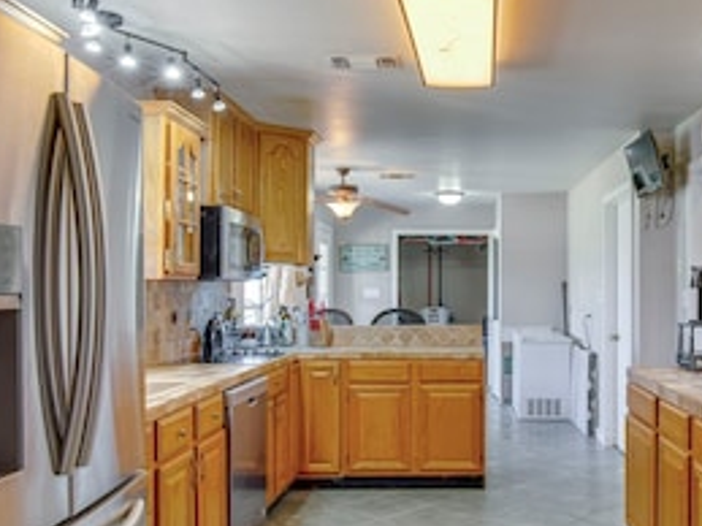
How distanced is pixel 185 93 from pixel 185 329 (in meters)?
1.28

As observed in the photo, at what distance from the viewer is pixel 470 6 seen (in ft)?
8.18

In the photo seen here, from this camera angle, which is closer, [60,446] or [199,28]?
[60,446]

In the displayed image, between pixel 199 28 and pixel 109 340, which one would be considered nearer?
pixel 109 340

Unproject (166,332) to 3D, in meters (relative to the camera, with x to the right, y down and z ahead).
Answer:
(-0.92, 0.37, 4.22)

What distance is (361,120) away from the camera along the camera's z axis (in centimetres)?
502

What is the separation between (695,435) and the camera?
242 centimetres

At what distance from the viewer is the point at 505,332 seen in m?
8.21

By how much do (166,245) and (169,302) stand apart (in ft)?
2.16

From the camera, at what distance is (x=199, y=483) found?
10.1 ft

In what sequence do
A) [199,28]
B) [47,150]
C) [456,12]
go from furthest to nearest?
[199,28] → [456,12] → [47,150]

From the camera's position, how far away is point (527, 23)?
3.02 metres

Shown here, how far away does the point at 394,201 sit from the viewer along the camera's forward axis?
31.8ft

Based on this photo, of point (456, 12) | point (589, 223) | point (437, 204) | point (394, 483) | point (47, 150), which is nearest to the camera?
point (47, 150)

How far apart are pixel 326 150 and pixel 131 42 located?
270cm

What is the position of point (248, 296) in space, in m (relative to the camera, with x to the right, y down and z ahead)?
(-0.65, 0.24, 5.35)

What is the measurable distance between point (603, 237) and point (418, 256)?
6.29 m

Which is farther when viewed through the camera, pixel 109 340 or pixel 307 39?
pixel 307 39

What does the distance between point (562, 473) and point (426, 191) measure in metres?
4.03

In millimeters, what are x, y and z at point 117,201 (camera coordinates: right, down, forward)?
(-501, -133, 1827)

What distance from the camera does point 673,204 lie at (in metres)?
4.71

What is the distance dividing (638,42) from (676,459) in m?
1.78

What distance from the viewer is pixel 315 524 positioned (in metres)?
4.14
